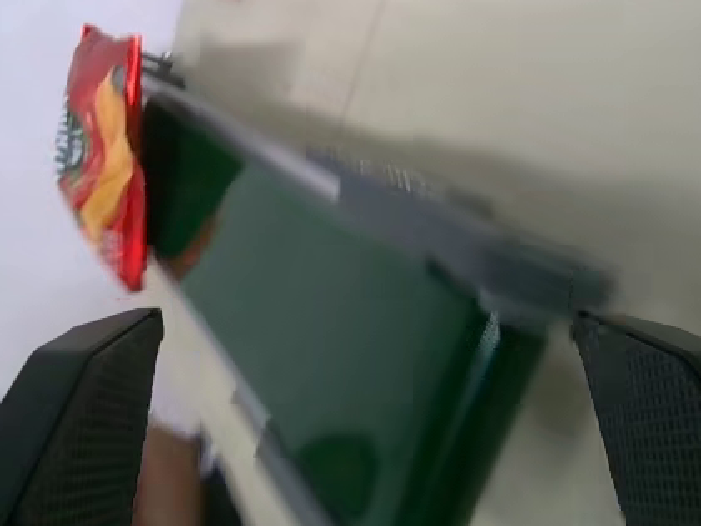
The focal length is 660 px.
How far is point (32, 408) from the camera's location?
65 millimetres

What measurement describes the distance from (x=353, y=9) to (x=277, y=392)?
0.239m

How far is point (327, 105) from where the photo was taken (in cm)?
38.5

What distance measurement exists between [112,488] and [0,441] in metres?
0.019

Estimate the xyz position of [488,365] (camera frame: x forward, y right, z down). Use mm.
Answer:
(144, 30, 22)

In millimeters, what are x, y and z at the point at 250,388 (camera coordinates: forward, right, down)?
(247, -38, 48)

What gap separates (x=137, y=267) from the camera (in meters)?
0.397

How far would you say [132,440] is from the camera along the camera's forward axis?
0.282ft

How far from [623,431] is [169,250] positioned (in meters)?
0.317

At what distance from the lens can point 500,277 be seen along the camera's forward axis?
0.444 ft

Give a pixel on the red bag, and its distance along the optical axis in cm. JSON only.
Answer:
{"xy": [105, 155], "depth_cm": 39.6}

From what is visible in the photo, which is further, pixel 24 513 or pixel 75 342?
pixel 75 342

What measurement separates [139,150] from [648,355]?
0.346m

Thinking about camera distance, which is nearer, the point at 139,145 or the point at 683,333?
the point at 683,333

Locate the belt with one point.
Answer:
(323, 322)

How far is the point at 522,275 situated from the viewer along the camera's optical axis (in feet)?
0.433

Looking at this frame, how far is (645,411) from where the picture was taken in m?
0.084

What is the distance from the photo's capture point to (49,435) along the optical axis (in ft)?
0.201

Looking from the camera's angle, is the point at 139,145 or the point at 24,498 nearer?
the point at 24,498
